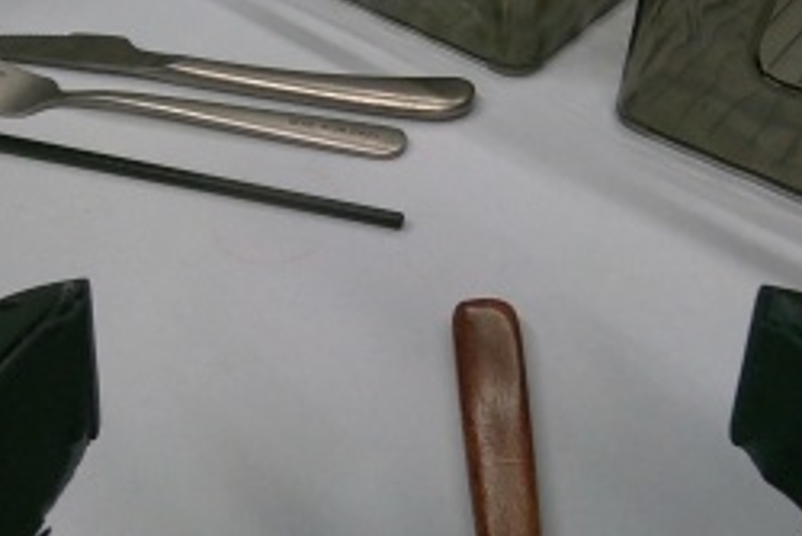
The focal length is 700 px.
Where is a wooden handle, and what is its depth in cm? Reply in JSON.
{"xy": [498, 460], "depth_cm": 14.5}
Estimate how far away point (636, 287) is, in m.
0.173
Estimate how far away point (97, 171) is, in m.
0.225
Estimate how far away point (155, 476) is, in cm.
15.5
